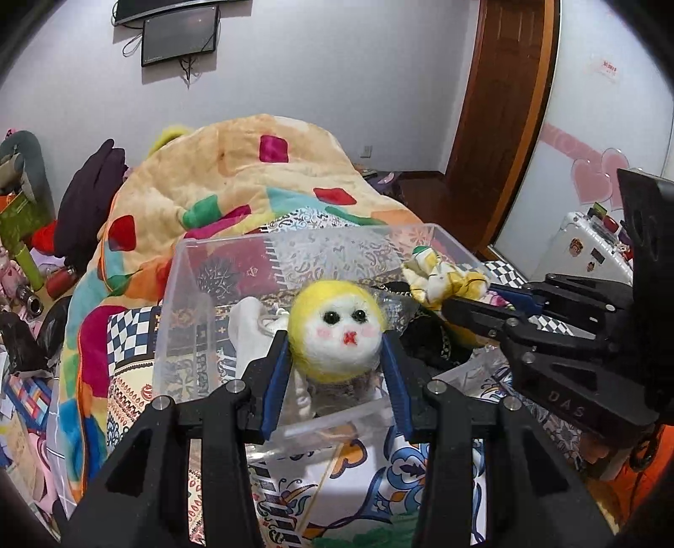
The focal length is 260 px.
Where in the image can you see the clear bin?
(270,270)

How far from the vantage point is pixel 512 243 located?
3.743ft

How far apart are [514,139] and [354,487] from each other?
2.075m

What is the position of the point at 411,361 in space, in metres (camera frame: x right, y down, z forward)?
(0.027, 0.033, 0.090)

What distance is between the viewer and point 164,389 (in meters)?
0.090

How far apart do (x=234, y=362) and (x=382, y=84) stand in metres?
1.834

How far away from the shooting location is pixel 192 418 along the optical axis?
6.3 cm

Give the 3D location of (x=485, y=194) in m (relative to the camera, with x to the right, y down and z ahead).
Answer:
(1.190, -0.620, 1.773)

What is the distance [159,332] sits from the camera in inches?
4.40

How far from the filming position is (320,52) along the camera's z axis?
42.75 inches

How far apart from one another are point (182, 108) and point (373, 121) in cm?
123.6

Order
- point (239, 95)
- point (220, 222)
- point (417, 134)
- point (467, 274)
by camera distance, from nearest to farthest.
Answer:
point (467, 274), point (220, 222), point (239, 95), point (417, 134)

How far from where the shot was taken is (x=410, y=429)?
6.3cm

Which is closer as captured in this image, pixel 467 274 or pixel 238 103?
pixel 467 274

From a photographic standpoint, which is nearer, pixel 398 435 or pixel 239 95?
pixel 398 435

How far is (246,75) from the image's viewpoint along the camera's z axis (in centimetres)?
102.5

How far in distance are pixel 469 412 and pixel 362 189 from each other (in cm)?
66.1

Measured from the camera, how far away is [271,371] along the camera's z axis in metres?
0.085
